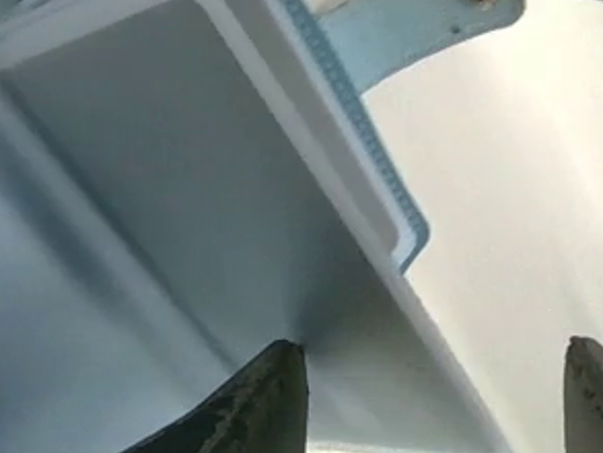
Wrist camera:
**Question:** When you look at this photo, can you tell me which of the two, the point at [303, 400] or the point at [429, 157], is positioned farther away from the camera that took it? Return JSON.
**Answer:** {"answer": "point at [429, 157]"}

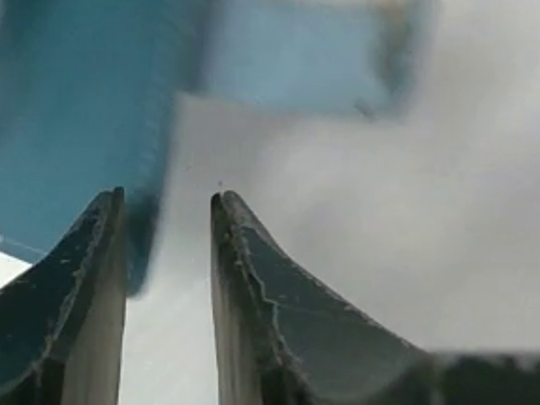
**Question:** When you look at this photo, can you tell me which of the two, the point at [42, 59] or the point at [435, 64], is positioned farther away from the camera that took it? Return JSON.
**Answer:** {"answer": "point at [435, 64]"}

